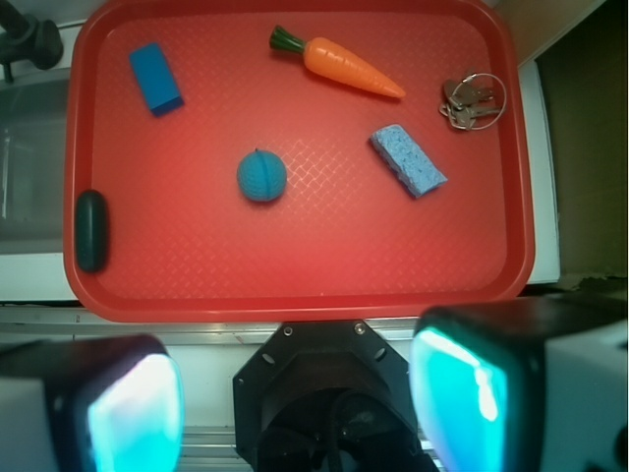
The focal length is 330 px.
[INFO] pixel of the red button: not found
[INFO] blue sponge (x, y): <409, 160>
[INFO] point <471, 202> z distance from camera: 290 millimeters
[INFO] red tray position in the image: <295, 266>
[INFO] Distance (point <385, 199>, point <443, 203>): 54 millimeters
[INFO] orange carrot in view: true
[INFO] dimpled blue ball position in the image: <261, 175>
